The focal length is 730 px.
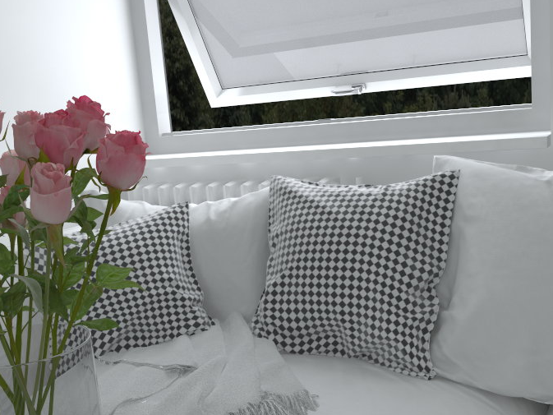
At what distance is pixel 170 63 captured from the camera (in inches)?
300

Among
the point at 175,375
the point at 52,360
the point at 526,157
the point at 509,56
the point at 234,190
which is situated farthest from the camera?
the point at 509,56

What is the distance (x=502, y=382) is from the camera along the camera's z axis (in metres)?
1.51

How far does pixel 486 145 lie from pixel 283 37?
1031 millimetres

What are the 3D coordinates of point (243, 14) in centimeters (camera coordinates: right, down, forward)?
(-12, -72, 275)

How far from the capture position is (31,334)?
924 mm

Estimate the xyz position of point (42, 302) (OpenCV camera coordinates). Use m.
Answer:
(-0.27, 0.11, 0.82)

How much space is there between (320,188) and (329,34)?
0.95 metres

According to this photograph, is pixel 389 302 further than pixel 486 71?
No

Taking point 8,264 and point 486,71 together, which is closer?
point 8,264

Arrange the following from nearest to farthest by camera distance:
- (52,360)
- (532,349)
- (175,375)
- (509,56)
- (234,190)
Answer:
1. (52,360)
2. (532,349)
3. (175,375)
4. (234,190)
5. (509,56)

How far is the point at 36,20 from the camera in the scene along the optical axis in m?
2.26

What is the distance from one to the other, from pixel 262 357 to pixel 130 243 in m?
0.46

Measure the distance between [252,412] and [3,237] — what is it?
1.08 meters

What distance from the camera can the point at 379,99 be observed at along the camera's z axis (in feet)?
22.0

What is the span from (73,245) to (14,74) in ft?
2.16

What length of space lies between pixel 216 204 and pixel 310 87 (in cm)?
93

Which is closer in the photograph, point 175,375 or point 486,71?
point 175,375

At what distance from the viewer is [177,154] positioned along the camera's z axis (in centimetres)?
264

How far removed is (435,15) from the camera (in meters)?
2.50

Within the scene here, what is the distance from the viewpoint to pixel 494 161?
6.78 feet

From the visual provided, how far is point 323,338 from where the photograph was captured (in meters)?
1.79

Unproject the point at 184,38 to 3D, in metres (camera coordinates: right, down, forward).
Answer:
(-0.36, -0.66, 2.87)
